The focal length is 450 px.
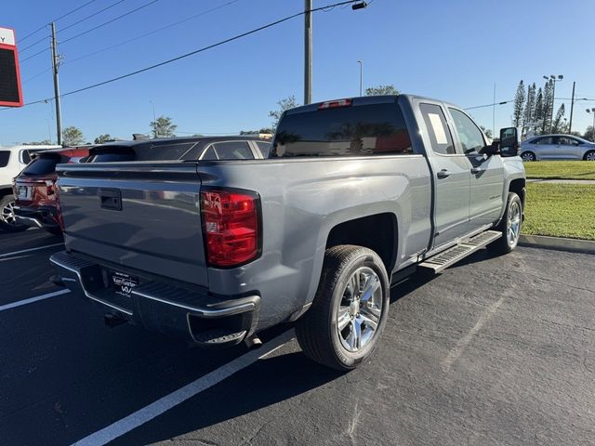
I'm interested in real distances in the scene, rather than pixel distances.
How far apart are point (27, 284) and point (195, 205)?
4.41m

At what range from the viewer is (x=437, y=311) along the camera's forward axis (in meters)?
4.38

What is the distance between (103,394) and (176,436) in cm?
78

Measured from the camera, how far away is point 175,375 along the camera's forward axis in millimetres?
3324

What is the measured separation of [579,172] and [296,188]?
650 inches

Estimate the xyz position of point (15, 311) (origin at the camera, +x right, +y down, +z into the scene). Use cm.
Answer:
(-298, 94, 473)

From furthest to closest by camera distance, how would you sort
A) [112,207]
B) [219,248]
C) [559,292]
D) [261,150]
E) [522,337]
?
[261,150] → [559,292] → [522,337] → [112,207] → [219,248]

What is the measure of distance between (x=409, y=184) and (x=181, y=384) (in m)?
2.35

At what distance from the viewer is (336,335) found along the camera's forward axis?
309 centimetres

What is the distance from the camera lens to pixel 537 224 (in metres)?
7.78

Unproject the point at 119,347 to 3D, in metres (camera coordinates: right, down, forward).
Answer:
(-1.52, 1.06, 3.82)

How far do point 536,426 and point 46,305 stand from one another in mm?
4745

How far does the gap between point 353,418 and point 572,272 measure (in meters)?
4.13

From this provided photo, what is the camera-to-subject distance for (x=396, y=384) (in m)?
3.13

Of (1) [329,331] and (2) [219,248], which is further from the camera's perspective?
(1) [329,331]

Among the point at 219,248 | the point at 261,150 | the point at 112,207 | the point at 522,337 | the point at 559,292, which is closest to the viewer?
the point at 219,248

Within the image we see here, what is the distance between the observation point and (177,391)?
3.11 m

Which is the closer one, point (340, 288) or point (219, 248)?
point (219, 248)

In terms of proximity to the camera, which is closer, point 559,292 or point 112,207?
point 112,207

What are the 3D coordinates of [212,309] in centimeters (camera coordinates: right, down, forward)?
(-46, 47, 242)

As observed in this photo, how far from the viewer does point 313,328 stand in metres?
3.04

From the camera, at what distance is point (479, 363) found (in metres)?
3.37

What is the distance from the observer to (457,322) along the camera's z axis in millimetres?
4117
